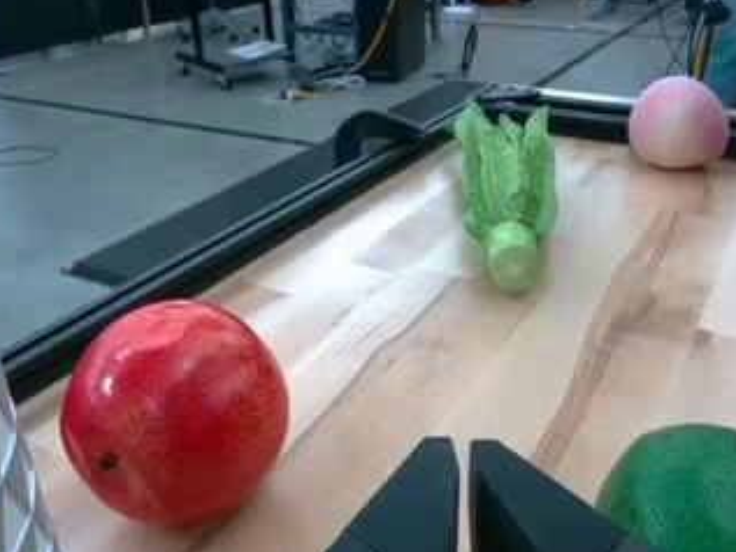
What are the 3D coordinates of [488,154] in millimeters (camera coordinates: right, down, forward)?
(81, -80, 507)

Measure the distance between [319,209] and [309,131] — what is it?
3419 mm

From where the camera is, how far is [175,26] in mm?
5735

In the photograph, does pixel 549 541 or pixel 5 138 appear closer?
pixel 549 541

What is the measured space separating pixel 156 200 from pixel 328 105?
1479mm

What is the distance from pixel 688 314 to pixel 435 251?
0.542ft

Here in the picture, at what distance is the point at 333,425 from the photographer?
33.5 cm

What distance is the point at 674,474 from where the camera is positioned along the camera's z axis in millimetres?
212

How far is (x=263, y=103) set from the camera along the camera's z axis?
4.383 meters

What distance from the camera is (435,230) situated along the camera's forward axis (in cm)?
53.9

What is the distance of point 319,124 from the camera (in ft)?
13.092

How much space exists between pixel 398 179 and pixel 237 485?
40.4 centimetres

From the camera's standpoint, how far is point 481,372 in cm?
37.5

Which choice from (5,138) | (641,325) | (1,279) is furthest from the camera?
(5,138)

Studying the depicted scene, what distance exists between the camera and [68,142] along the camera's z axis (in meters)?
3.850

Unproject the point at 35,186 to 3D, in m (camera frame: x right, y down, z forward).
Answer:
(-1.426, -0.379, 3.318)

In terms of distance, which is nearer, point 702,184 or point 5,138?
point 702,184

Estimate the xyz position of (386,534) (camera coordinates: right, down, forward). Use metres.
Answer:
(0.002, 0.026, 0.073)

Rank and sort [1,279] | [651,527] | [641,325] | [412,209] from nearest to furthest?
1. [651,527]
2. [641,325]
3. [412,209]
4. [1,279]

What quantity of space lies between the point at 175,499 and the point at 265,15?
5.259 meters

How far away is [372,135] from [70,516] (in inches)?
19.73

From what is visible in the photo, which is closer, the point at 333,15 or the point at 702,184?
the point at 702,184

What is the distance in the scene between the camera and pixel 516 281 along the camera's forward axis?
44.6 centimetres
